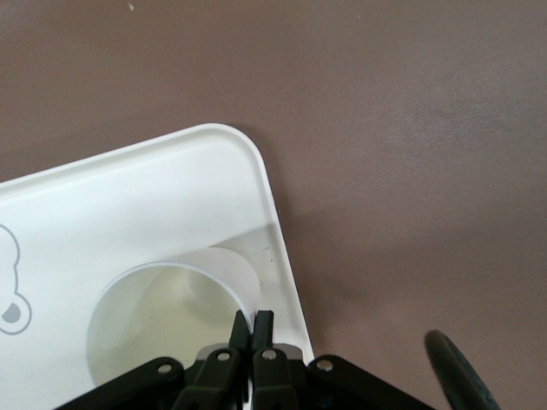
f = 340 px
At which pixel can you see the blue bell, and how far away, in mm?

This photo doesn't show any blue bell.

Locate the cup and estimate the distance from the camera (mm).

<162, 331>, 190 millimeters

